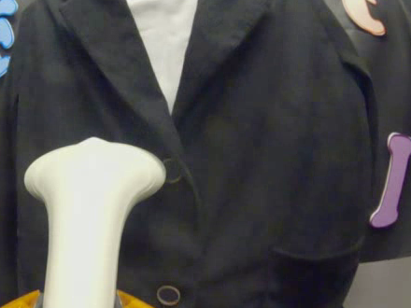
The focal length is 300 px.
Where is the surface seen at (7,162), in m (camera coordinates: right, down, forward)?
(-0.218, 0.010, 0.284)

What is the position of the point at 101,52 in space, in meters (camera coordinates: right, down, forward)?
(-0.095, -0.117, 0.271)

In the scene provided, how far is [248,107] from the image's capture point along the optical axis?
285mm

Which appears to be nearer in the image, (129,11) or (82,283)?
(82,283)

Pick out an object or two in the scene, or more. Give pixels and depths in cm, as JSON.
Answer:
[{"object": "black jacket", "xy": [223, 141], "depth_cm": 27.7}, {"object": "cream garment steamer", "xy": [83, 272], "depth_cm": 10.9}]

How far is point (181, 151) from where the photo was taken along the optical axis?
0.254 m

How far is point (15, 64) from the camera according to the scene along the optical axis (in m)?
0.303

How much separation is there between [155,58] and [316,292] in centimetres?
30.4

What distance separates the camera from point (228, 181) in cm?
26.9

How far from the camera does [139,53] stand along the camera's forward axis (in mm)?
279

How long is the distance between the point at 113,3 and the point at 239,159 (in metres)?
0.231

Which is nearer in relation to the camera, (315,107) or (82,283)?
(82,283)

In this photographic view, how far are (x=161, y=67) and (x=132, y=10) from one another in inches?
3.61

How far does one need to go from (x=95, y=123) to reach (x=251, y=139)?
0.147 metres

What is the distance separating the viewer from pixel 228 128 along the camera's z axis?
27.9 centimetres

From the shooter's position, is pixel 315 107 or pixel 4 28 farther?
pixel 4 28

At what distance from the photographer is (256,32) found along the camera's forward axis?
0.297 meters

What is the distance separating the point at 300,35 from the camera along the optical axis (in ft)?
1.014
